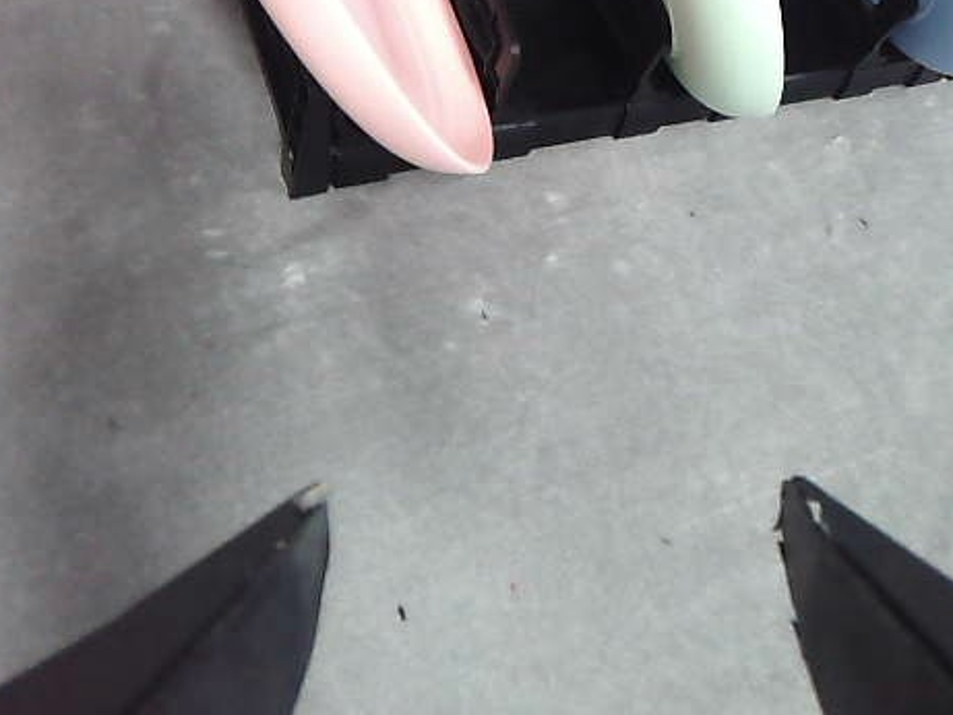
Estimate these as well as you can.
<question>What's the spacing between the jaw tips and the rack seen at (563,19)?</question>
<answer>Approximately 37.2 cm</answer>
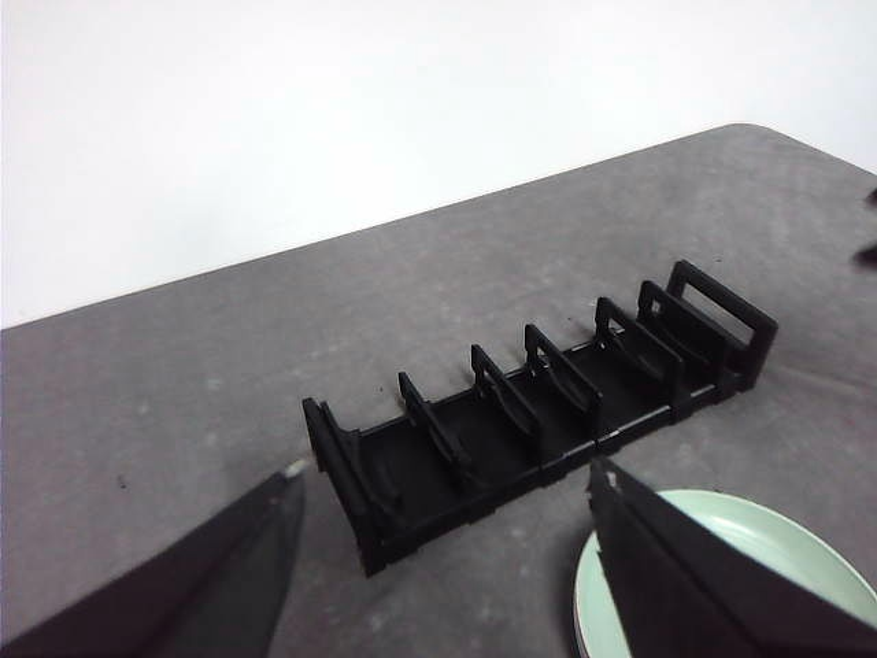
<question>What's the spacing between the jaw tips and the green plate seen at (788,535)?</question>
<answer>Approximately 43.5 cm</answer>
